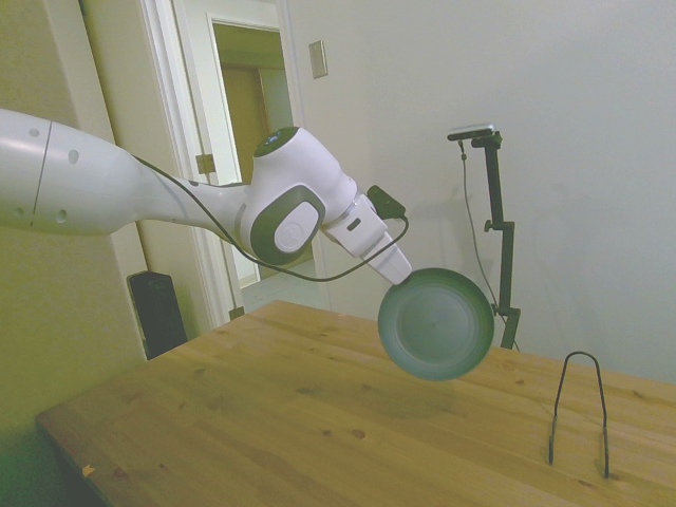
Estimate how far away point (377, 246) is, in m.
0.570
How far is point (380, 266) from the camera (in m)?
0.575
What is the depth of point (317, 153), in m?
0.532
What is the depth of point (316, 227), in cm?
53.7
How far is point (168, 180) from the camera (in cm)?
53.7
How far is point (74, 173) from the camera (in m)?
0.377
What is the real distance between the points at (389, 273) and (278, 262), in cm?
15.8
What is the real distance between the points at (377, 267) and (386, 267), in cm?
1.3
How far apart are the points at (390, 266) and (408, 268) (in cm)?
3.0
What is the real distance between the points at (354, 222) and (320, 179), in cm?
8.0
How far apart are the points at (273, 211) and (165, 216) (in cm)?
15.2
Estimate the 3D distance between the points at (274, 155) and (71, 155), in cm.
21.5
